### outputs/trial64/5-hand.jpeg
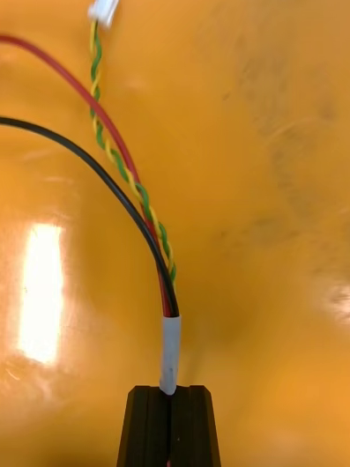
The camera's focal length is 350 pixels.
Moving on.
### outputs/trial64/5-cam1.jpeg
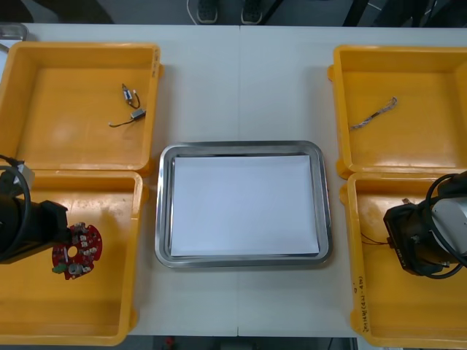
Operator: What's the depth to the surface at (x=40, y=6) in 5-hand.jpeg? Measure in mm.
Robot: 86 millimeters
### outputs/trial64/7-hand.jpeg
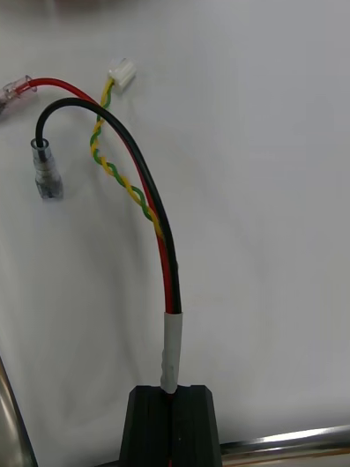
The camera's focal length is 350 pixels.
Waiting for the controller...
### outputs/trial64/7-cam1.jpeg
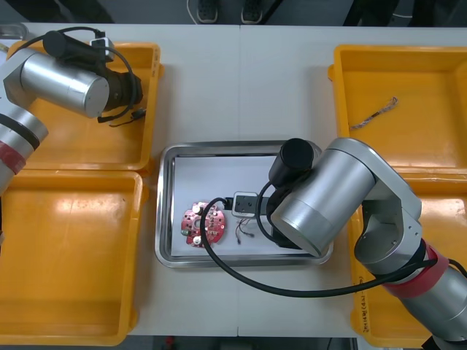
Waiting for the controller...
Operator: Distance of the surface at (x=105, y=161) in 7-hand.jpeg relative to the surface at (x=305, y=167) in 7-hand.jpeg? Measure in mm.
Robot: 69 millimeters
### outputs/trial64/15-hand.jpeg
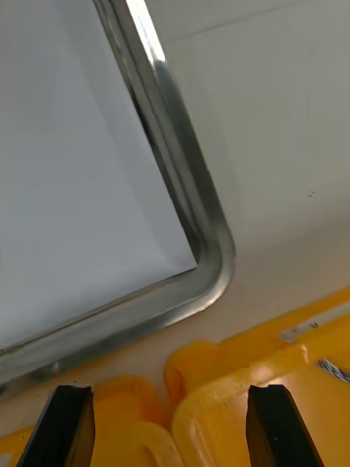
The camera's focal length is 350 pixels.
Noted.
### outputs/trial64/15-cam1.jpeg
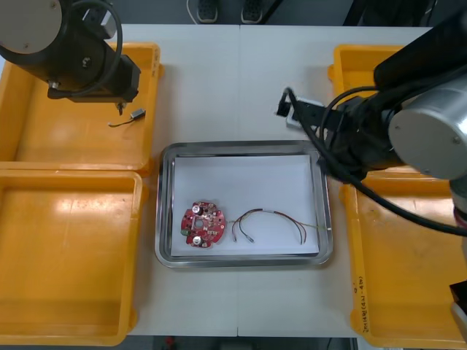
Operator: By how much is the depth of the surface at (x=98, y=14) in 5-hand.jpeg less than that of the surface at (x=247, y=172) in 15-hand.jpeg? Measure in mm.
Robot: 177 millimeters
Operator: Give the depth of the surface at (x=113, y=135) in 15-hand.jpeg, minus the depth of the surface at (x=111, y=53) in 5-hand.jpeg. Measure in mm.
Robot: 148 millimeters
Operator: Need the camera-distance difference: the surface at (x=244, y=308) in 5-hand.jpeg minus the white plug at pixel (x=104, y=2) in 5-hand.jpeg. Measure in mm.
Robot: 32 millimeters
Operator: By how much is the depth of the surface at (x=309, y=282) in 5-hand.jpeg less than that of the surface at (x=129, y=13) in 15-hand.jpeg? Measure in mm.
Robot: 86 millimeters
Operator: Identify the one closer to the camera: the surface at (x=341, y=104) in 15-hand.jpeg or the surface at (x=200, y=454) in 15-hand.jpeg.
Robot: the surface at (x=200, y=454) in 15-hand.jpeg
